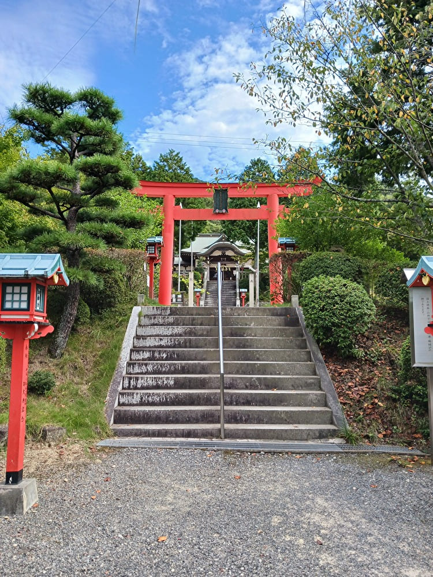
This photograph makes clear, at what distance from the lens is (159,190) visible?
515 inches

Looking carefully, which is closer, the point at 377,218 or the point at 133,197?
the point at 377,218

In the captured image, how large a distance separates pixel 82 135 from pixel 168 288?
7832 mm

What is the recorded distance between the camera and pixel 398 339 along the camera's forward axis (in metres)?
5.42

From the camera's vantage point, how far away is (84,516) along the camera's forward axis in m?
2.60

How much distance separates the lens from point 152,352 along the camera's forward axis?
5500 mm

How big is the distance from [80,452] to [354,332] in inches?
143

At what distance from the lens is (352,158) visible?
7.46m

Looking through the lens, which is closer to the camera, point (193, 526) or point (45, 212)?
point (193, 526)

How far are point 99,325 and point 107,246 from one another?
1.36 meters

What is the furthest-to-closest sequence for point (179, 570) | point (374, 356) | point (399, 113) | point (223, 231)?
point (223, 231), point (374, 356), point (399, 113), point (179, 570)

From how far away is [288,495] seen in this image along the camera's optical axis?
2951 millimetres

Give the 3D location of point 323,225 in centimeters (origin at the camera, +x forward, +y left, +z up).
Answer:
(887, -251, 149)

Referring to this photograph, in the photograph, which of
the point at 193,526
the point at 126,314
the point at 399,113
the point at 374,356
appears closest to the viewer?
the point at 193,526

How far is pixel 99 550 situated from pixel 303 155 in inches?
169

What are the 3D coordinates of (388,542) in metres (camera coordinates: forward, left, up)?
(2.33, -1.06, -1.58)

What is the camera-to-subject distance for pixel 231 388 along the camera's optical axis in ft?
16.3

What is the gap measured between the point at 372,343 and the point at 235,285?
14.8 metres

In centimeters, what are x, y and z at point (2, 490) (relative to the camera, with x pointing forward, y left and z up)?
(264, 150, -142)

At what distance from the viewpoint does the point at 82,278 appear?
5.23 metres

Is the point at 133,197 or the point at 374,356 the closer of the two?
the point at 374,356

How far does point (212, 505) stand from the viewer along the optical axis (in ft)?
9.17

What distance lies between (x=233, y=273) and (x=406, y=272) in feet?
53.1
